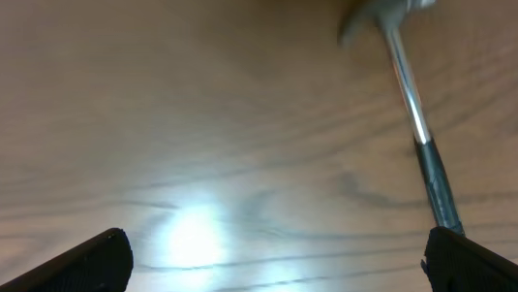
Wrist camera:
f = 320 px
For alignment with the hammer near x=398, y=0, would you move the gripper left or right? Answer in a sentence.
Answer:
With the gripper as reference, the hammer near x=398, y=0 sits to the right.
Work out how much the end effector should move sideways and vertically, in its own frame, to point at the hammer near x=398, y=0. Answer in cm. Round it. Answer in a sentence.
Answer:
The alignment correction needed for the hammer near x=398, y=0 in gripper coordinates is 8 centimeters to the right and 7 centimeters up.
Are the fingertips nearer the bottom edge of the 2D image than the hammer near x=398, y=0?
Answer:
Yes.
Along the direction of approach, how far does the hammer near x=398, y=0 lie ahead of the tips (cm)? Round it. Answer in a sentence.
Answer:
Depth-wise, along the approach, the hammer near x=398, y=0 lies in front of the fingers by 14 centimeters.
